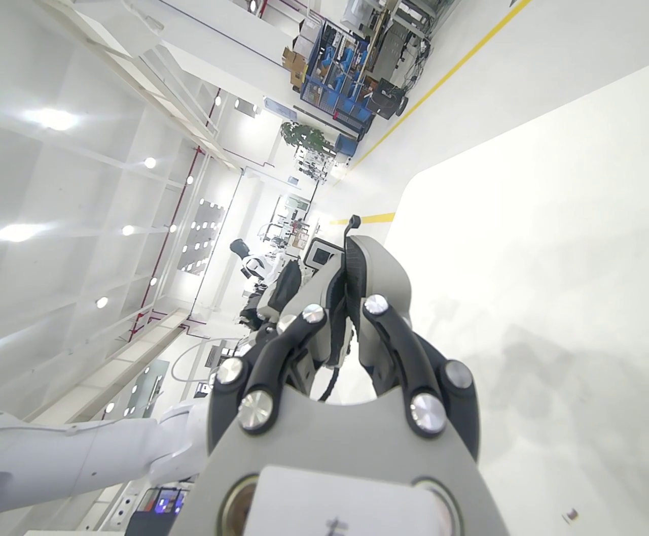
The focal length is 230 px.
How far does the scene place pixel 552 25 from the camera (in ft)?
3.960

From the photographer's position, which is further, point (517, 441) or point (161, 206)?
point (161, 206)

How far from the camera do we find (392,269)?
0.103 meters

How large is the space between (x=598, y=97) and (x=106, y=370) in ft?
24.597

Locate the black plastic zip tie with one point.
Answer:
(353, 221)

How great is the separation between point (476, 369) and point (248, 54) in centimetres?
555.5

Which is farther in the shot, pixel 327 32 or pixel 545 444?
pixel 327 32

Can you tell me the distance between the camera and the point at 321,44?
152.97 inches

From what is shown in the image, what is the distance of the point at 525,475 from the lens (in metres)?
0.190

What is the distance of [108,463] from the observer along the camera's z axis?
0.358 meters

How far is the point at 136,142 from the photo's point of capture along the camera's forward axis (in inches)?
173.32

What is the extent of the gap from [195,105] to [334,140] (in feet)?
10.694

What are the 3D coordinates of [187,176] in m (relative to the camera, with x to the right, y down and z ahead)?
(-4.161, -1.958, 5.980)

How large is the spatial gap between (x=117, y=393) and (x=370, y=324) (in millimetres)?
7311

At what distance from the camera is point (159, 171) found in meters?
5.097

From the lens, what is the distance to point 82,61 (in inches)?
130.46

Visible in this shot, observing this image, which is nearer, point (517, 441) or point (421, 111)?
point (517, 441)

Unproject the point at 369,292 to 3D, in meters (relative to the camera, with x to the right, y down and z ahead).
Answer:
(0.011, 0.018, 0.098)
